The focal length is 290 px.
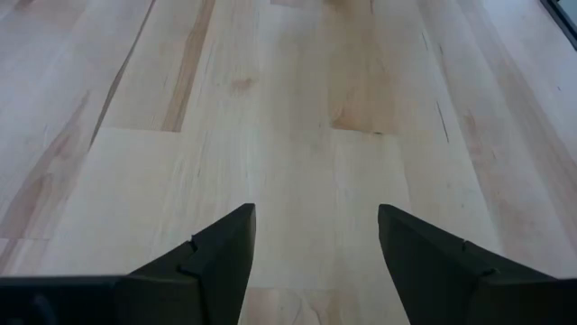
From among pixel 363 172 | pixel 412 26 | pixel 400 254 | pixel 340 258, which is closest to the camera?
pixel 400 254

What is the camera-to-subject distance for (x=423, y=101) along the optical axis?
20.2 centimetres

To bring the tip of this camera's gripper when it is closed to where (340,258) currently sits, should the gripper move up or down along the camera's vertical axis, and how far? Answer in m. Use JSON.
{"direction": "down", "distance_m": 0.026}

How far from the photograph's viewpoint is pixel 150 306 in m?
0.04

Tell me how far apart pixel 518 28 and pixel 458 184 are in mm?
200

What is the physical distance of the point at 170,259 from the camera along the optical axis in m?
0.07

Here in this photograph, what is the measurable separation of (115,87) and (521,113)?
0.28 m

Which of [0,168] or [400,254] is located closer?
[400,254]

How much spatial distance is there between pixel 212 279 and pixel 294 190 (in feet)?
0.31

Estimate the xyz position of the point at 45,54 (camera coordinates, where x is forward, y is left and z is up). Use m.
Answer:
(0.182, 0.154, 0.069)

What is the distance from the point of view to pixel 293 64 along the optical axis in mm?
205

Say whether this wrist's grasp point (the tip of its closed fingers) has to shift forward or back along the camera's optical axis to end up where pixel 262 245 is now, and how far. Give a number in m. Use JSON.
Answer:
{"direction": "forward", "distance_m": 0.030}

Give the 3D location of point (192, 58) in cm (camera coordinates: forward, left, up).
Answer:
(19.6, 6.6, 7.2)

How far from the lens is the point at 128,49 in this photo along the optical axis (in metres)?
0.19

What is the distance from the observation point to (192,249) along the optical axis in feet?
0.23

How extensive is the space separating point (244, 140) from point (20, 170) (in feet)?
0.37

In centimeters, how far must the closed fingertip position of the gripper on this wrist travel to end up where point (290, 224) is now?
4.0

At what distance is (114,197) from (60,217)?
2.3 cm

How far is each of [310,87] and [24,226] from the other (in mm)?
169

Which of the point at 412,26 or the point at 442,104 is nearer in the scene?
the point at 442,104

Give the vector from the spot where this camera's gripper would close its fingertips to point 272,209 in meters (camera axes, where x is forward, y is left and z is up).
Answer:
(0.040, 0.019, -0.004)

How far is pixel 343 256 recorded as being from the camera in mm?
141

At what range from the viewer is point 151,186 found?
0.15m

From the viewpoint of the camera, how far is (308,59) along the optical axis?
210mm

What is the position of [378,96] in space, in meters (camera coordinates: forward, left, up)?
(0.199, -0.060, 0.047)

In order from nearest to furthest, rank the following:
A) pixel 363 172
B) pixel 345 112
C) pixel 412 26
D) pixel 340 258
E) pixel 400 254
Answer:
1. pixel 400 254
2. pixel 340 258
3. pixel 363 172
4. pixel 345 112
5. pixel 412 26
